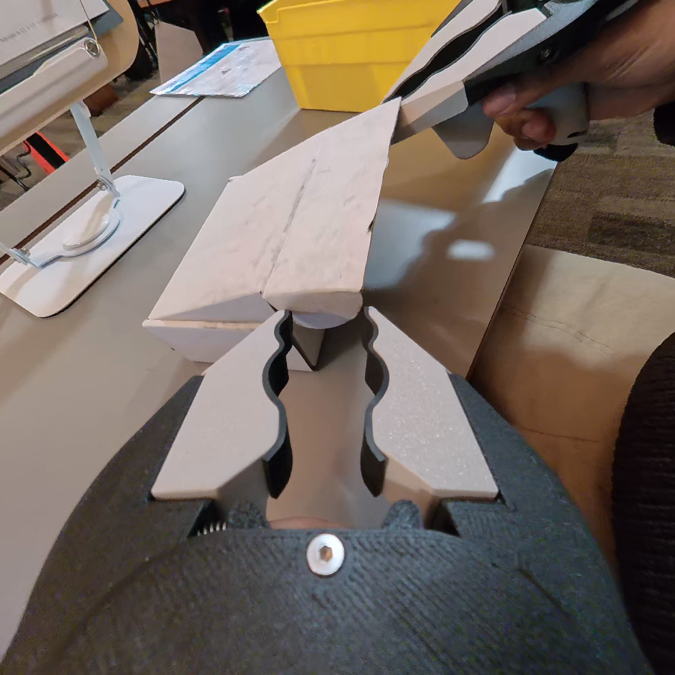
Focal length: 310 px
### Not the pixel distance, the real one: how far is the surface at 518,483 from the surface at 514,569?
0.018m

### Pick the nearer of the surface at 70,403 and the surface at 514,569.
1. the surface at 70,403 2. the surface at 514,569
2. the surface at 514,569

### Which is nearer in depth, the surface at 395,376 or the surface at 34,120?
1. the surface at 34,120 2. the surface at 395,376
2. the surface at 395,376

